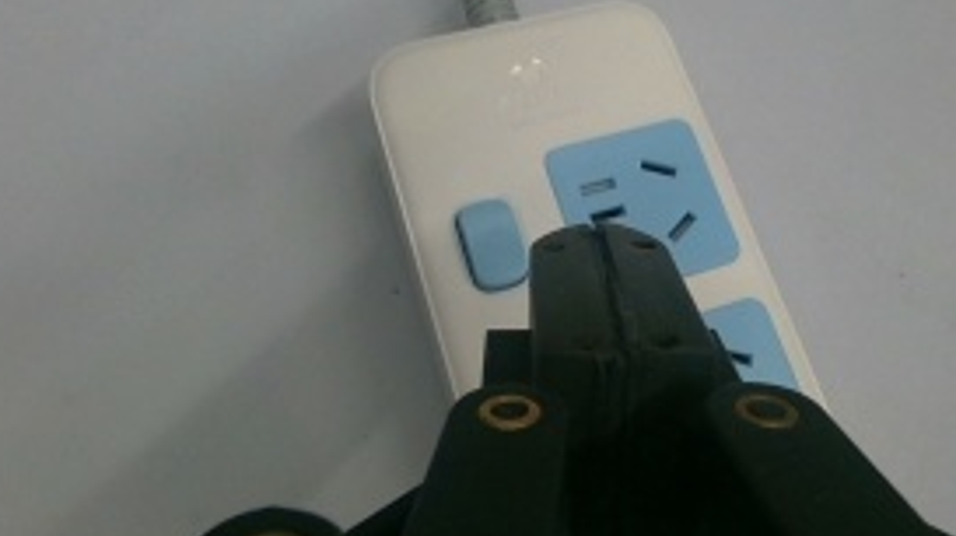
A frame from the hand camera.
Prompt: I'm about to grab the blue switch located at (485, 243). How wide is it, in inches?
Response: 0.5 inches

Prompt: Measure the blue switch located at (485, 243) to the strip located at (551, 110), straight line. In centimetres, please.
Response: 3.4 centimetres

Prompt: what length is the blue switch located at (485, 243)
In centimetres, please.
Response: 1.9 centimetres

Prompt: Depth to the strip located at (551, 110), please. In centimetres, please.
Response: 16.6 centimetres

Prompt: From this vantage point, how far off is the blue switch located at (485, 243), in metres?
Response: 0.153 metres

